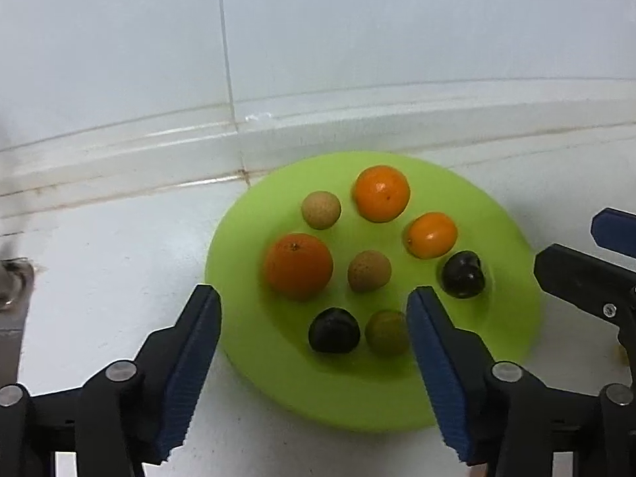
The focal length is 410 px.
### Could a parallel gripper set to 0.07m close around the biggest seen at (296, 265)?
Yes

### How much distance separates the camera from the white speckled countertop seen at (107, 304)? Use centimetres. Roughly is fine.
Around 25cm

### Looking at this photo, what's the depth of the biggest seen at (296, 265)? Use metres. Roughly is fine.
Around 0.23m

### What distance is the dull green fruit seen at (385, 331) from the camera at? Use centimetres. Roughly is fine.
Around 21cm

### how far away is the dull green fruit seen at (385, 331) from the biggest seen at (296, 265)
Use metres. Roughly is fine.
Around 0.06m

